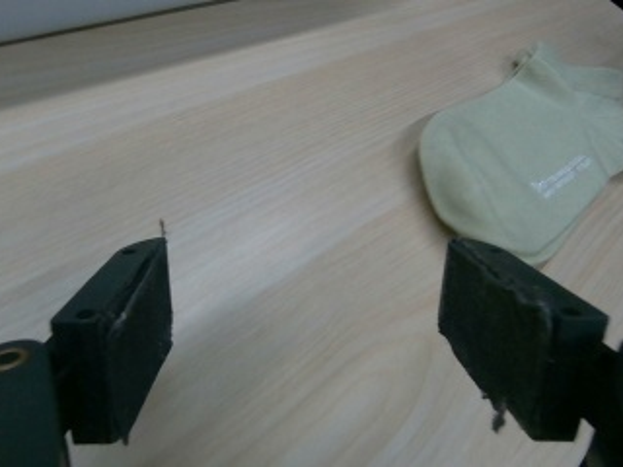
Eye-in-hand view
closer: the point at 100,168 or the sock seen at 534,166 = point at 100,168
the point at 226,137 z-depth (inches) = 6.7
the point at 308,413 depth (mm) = 130
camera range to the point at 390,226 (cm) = 17.7
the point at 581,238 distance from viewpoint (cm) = 21.3
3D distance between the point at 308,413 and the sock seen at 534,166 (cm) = 17.6
